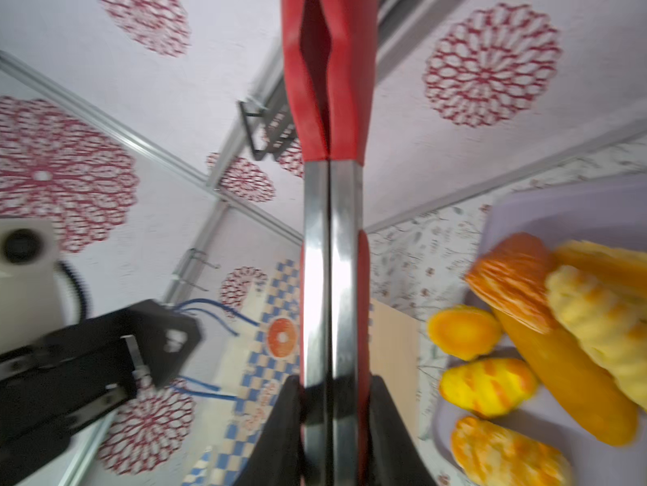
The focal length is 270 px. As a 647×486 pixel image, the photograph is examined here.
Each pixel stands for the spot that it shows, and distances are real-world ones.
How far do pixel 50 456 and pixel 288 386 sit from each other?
187 millimetres

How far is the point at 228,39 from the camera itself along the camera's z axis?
453 millimetres

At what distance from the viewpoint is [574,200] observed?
14.19 inches

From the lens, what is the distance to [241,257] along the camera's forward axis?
2.997 feet

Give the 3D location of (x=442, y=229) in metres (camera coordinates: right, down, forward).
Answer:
(0.245, -0.027, 0.545)

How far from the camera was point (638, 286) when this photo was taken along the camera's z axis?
244 millimetres

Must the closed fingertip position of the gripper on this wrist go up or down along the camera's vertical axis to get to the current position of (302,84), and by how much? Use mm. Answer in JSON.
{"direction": "up", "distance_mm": 89}

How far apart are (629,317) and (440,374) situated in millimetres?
254

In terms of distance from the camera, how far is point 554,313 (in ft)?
0.87

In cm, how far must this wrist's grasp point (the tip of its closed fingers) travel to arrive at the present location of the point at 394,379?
37.8

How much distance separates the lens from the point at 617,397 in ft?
0.72

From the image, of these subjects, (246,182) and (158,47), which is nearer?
(158,47)

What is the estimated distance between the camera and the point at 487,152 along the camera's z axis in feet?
1.59

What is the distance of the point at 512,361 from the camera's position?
0.32 metres

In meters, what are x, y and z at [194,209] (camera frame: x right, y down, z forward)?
(-0.397, -0.098, 0.859)

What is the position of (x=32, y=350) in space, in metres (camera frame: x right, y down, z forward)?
(-0.180, 0.062, 0.178)

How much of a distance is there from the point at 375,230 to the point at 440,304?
31.3 centimetres

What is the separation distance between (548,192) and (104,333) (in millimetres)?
550

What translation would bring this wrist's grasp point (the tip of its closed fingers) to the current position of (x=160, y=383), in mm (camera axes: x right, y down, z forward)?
(-122, 48, 111)

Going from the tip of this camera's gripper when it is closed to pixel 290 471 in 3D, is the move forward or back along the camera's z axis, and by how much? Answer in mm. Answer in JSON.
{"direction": "back", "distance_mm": 29}

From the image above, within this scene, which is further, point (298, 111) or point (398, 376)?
point (398, 376)

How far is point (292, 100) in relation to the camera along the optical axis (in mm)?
75

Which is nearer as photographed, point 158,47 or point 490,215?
point 490,215

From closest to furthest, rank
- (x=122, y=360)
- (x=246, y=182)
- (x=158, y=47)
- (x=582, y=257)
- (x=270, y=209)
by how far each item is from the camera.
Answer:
(x=122, y=360)
(x=582, y=257)
(x=158, y=47)
(x=246, y=182)
(x=270, y=209)

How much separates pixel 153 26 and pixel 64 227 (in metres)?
0.51

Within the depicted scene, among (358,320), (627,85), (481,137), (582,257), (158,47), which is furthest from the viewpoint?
(158,47)

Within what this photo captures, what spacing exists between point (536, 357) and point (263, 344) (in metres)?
0.31
